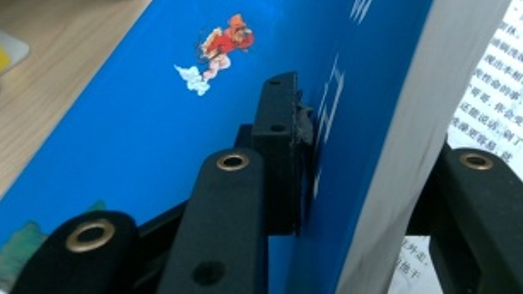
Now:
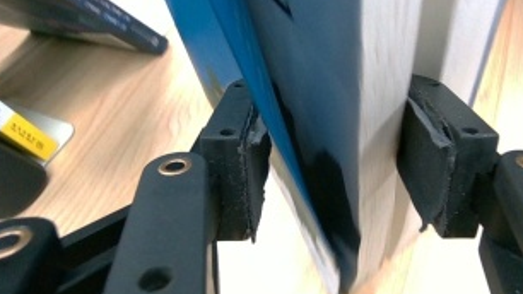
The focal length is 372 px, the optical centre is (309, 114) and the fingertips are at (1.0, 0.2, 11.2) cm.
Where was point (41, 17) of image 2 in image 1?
out of view
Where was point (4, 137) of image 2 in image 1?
out of view
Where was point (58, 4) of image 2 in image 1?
out of view
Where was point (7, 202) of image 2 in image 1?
out of view
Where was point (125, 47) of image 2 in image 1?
out of view
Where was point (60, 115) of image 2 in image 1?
[17, 33]
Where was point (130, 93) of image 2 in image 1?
[95, 27]
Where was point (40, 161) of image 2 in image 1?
out of view
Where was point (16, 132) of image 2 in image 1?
out of view
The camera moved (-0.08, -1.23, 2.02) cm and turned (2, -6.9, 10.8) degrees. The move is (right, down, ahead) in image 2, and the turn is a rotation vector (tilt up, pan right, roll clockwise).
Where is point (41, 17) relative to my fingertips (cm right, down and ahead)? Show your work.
In image 1: out of view, so can't triangulate
Depth by eye: about 26.8 cm
Right of the camera: about -19.5 cm
Down from the camera: about -7.1 cm
Offset = (right, down, depth) - fingertips = (-19.5, -7.1, 26.8) - (1.0, 0.2, 11.2) = (-20.5, -7.3, 15.6) cm
Would closing now pinch that exact spot? no
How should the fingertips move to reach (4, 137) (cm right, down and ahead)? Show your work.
In image 1: out of view, so can't triangulate
Depth by eye: about 22.4 cm
Right of the camera: about -18.6 cm
Down from the camera: about 1.4 cm
Offset = (right, down, depth) - fingertips = (-18.6, 1.4, 22.4) - (1.0, 0.2, 11.2) = (-19.6, 1.2, 11.2) cm
Would closing now pinch that exact spot? no
